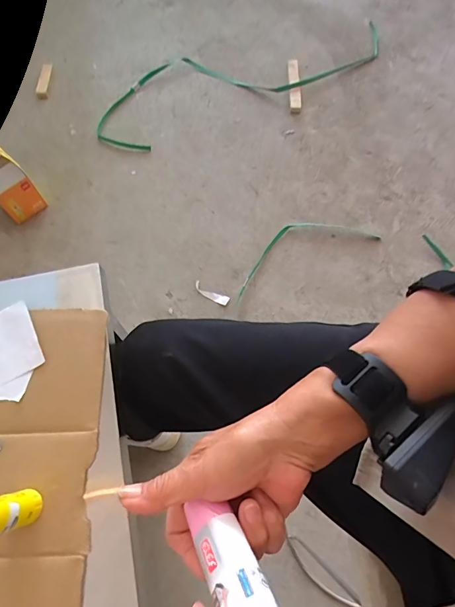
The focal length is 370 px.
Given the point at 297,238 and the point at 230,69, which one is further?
the point at 230,69

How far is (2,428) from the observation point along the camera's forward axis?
14.55 inches

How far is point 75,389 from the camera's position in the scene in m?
0.39

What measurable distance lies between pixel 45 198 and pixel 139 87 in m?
0.50

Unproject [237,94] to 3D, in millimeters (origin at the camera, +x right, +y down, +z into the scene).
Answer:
(33, -664, 1191)

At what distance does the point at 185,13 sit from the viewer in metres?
1.32

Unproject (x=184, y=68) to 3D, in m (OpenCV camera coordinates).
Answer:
(-0.147, -0.799, 1.272)

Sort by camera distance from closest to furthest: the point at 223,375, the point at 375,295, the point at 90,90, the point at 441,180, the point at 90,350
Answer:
the point at 223,375 < the point at 90,350 < the point at 375,295 < the point at 441,180 < the point at 90,90

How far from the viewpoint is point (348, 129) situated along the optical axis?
108.8 cm

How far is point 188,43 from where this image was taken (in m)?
1.32

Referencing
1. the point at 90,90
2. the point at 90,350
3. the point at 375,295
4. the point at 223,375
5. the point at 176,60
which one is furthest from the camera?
the point at 176,60

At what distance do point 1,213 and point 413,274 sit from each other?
1.08 metres

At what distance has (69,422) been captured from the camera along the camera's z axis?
37.7 centimetres

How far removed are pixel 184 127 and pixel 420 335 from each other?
3.613ft

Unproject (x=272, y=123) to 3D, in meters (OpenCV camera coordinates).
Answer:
(0.136, -0.541, 1.127)

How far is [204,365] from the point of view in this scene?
1.197 feet

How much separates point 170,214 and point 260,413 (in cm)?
84.6

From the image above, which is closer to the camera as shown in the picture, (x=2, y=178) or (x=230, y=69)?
(x=2, y=178)

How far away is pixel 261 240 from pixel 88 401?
69.6 cm

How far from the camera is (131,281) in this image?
93.4cm

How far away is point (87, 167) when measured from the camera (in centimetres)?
107.7

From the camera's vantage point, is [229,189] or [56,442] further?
[229,189]

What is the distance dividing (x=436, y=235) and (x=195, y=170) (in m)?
0.66
